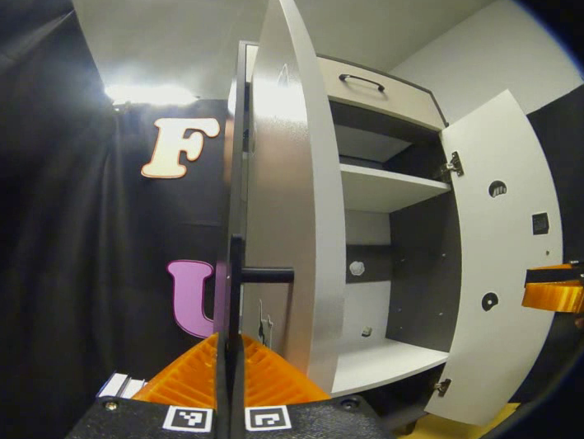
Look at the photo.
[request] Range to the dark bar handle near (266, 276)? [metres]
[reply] 0.136 m
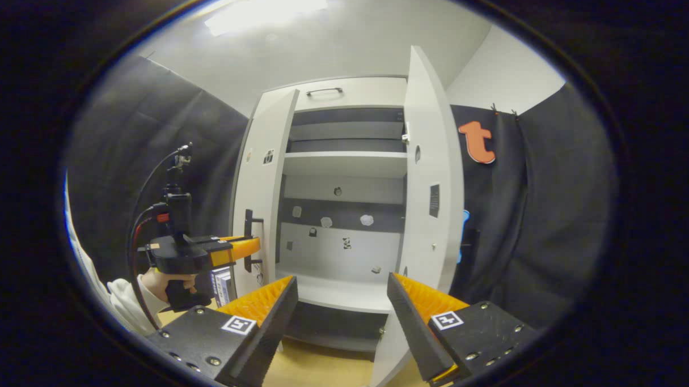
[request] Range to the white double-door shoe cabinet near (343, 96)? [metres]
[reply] 0.486 m
